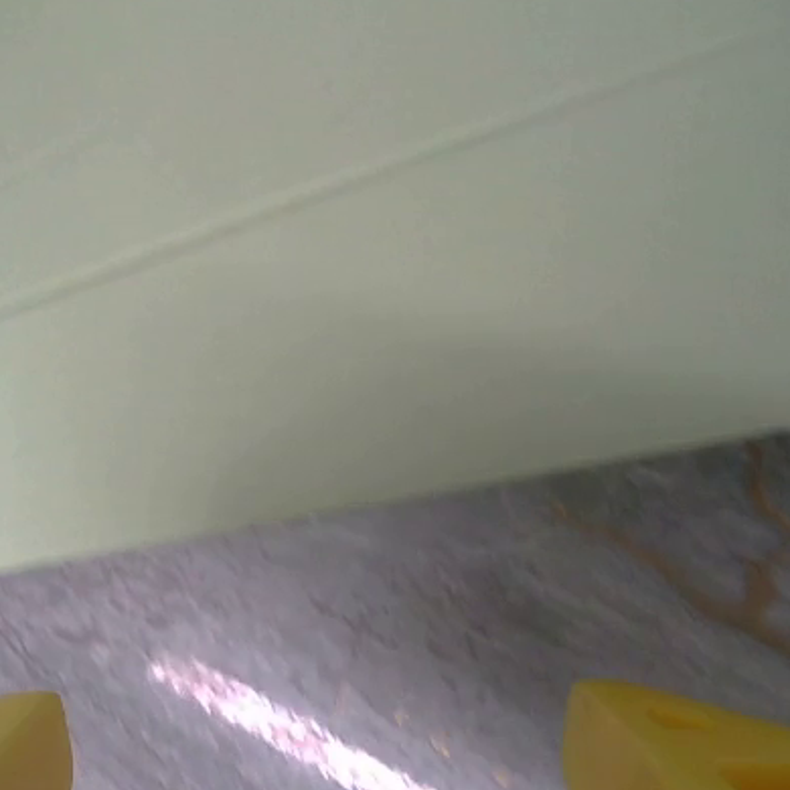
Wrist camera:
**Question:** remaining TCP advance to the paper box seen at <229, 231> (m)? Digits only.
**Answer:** 0.038

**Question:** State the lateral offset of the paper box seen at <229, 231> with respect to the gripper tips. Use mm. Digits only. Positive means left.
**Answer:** 11

